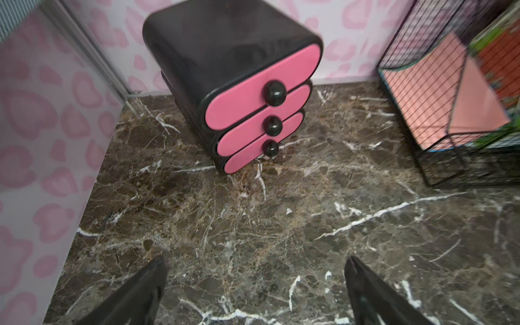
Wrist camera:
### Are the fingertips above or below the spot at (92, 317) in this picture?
In the picture, the fingertips are above the spot at (92, 317).

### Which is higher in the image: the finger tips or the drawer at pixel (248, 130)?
In the image, the drawer at pixel (248, 130) appears higher than the finger tips.

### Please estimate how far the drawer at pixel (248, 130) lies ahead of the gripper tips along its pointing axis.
About 19.6 centimeters, forward only.

